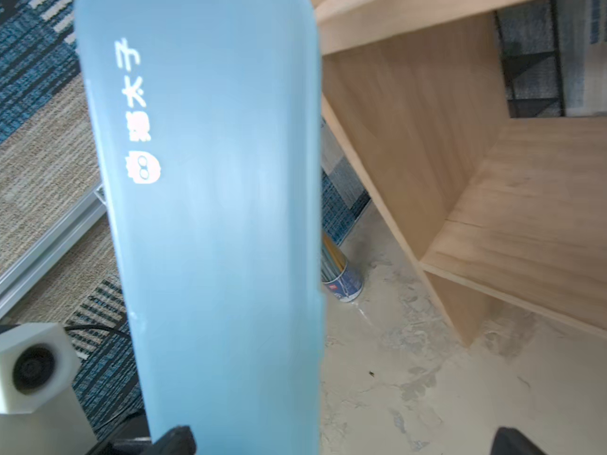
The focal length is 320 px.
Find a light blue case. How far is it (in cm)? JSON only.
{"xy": [207, 124], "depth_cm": 10.1}
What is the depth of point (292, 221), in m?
0.112
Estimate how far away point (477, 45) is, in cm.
29.5
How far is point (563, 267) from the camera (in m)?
0.252
